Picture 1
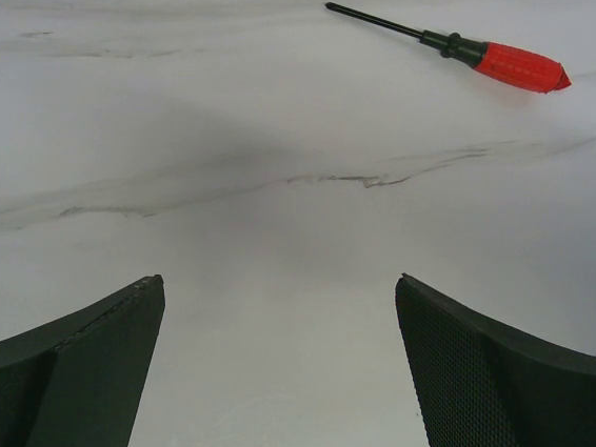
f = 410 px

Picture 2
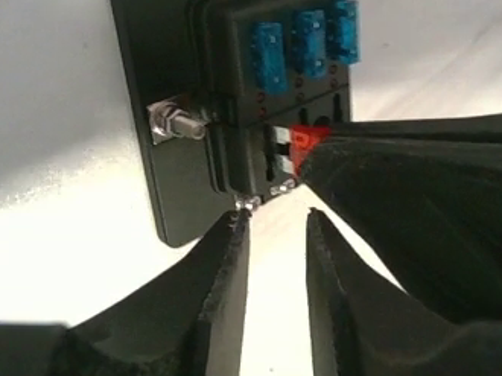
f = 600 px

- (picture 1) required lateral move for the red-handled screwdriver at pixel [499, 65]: Right.
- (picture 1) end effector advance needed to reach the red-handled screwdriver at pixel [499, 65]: 17.9 centimetres.
